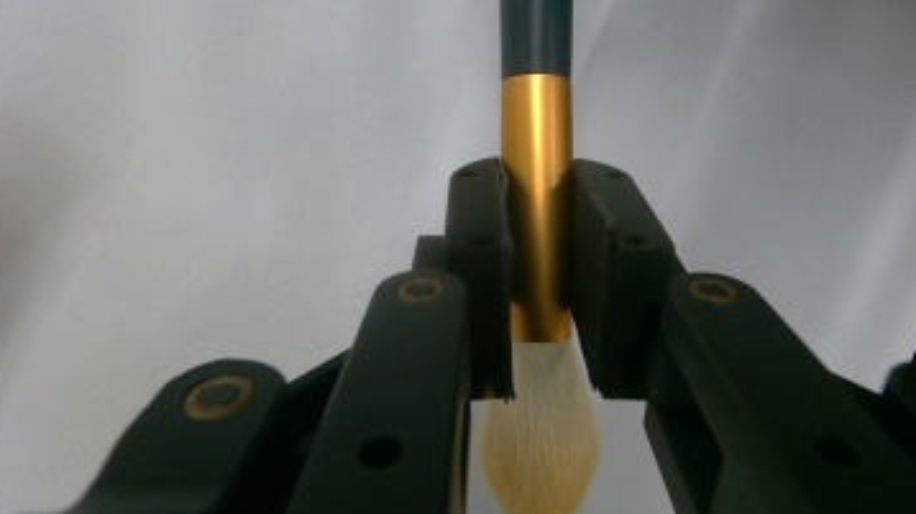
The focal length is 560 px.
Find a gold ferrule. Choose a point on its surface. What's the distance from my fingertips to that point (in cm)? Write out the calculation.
Where the fingertips would meet: at (528, 237), depth ~ 10.8 cm
Gold ferrule: at (536, 152), depth ~ 10.5 cm
Ahead = object depth - fingertip depth = 10.5 - 10.8 = -0.3 cm
Right of the fingertips ~ 0.1 cm
Down from the fingertips ~ -1.6 cm
Distance = sqrt(ahead**2 + right**2 + down**2) = sqrt((-0.3)**2 + 0.1**2 + (-1.6)**2) = 1.6 cm
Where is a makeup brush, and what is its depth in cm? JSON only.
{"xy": [538, 497], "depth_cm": 9.3}
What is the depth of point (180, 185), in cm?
15.9
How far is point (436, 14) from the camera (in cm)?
17.0
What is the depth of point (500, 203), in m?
0.097
